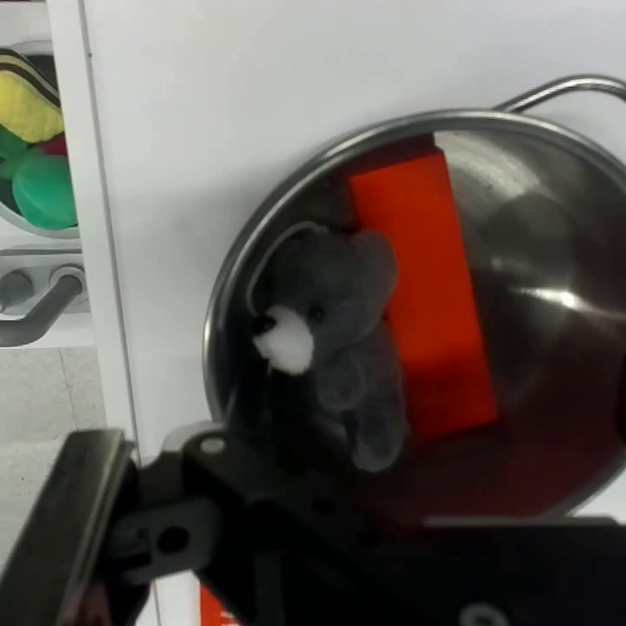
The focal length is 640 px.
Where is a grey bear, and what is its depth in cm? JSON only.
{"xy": [323, 342], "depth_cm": 15.9}
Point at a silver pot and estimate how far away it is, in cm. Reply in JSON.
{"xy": [571, 246], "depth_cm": 18.0}
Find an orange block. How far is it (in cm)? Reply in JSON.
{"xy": [397, 183], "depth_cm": 17.0}
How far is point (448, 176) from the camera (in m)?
0.178
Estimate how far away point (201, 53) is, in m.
0.183
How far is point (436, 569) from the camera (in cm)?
7.5
